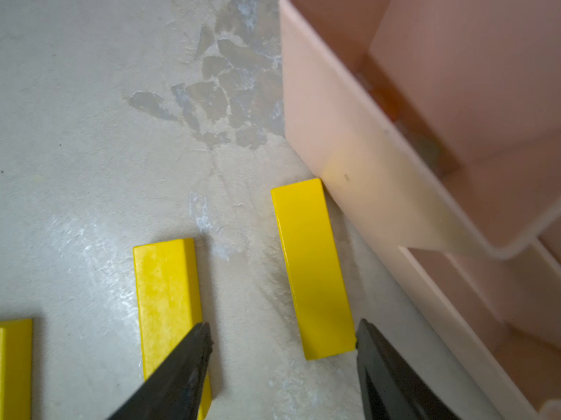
Question: How close are the fingertips to the gripped yellow bar at x=4, y=388, distance-wise? Give it in inches.
Answer: Distance is 6.3 inches.

